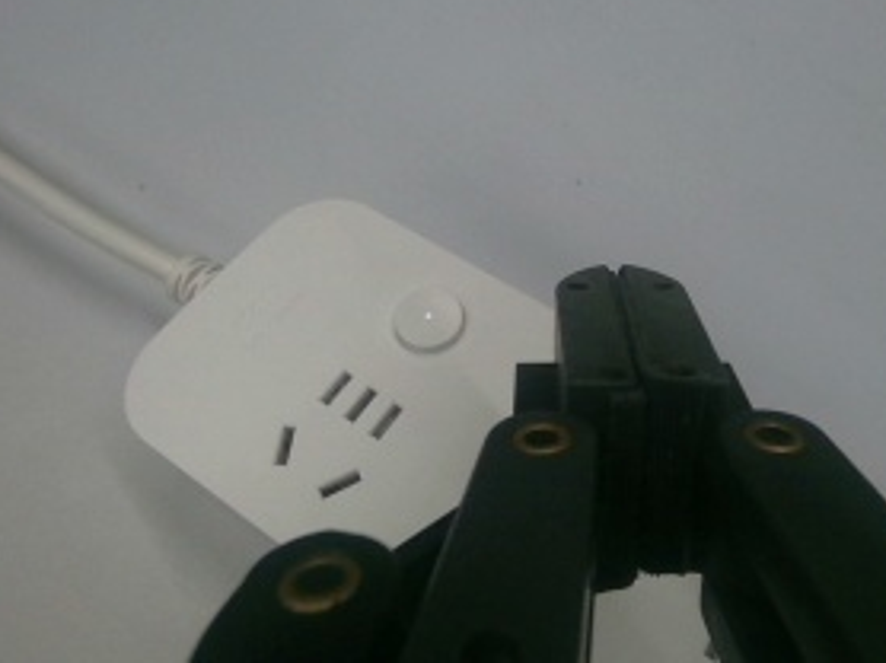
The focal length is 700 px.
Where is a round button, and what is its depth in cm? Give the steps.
Location: (431, 323)
Opposite edges: (400, 307), (457, 335)
Size in the image = sqrt((457 - 400)^2 + (335 - 307)^2) = 64 px
True size ≈ 1.4 cm
Depth = focal length * true size / size in the image = 700 * 1.4 / 64 = 15.3 cm
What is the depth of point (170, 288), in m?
0.162
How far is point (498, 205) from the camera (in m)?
0.202
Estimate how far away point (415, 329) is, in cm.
14.3
